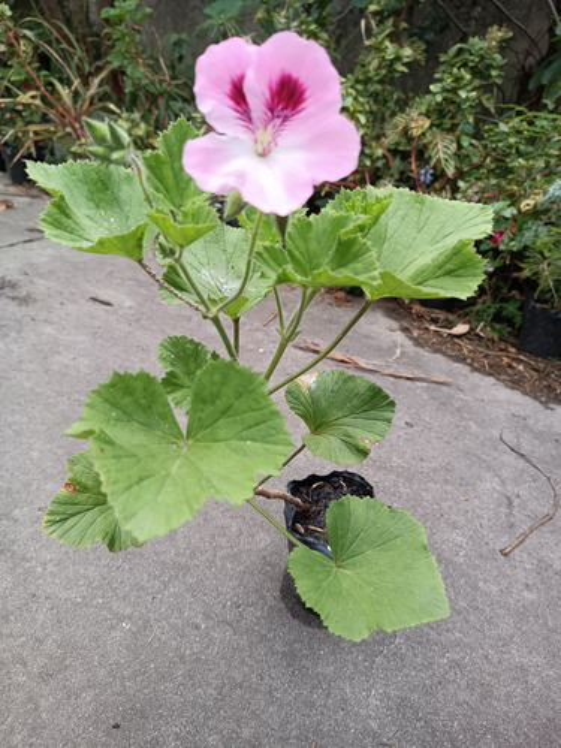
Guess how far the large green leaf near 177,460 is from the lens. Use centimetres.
26.6
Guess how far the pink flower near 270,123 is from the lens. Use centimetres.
23.9
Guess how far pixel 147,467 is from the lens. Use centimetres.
25.8
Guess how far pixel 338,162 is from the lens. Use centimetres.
23.4
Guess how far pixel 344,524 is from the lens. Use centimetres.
34.8
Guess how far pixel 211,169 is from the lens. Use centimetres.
23.0
